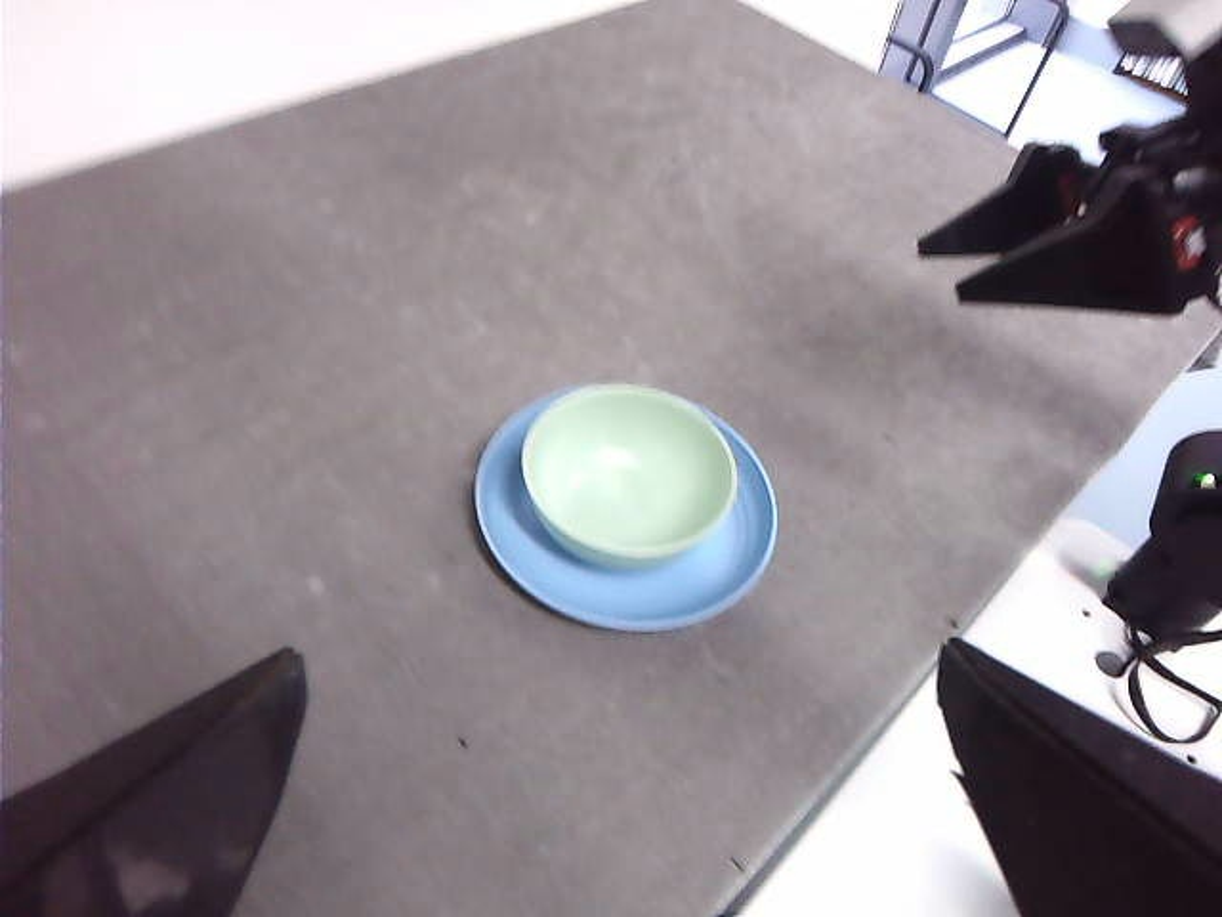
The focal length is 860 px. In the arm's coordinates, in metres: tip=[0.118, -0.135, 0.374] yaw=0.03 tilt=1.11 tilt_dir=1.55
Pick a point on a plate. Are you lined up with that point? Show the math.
Plate: pixel (659, 591)
Going straight down, the gripper lands: below the image
Error right in the image ≈ 0.054 m
Error up in the image ≈ 0.244 m
Image right, in the arm's axes = (cos(yaw), sin(yaw)) = (cos(0.03), sin(0.03)) = (1.000, 0.030)
Image up, in the arm's axes = (-sin(yaw), cos(yaw)) = (-0.030, 1.000)
Move = error right × image right + error up × image up = 0.054 × (1.000, 0.030) + 0.244 × (-0.030, 1.000) = (0.047, 0.246) m
Goal = tip + move = (0.118, -0.135) + (0.047, 0.246) = (0.165, 0.111) m
Length of the move = √(0.047² + 0.246²) = 0.250 m
Lined up (within 0.02 m)? 0.250 ≥ 0.02, so no
